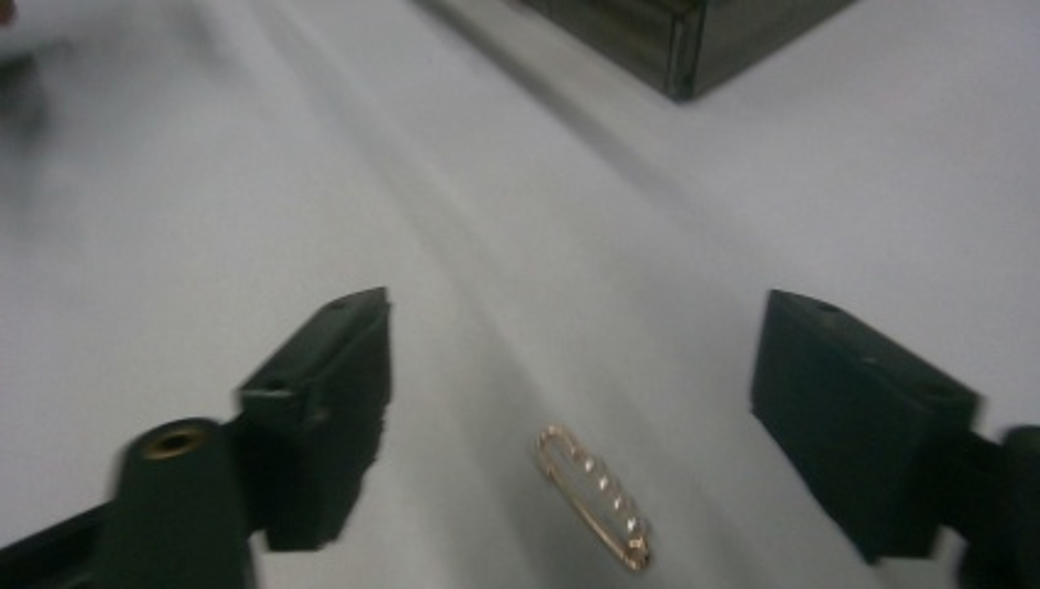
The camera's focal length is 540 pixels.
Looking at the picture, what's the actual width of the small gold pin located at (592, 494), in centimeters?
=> 1.2 cm.
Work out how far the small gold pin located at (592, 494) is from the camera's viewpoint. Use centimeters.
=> 13.1 cm.
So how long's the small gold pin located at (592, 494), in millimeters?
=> 39 mm.
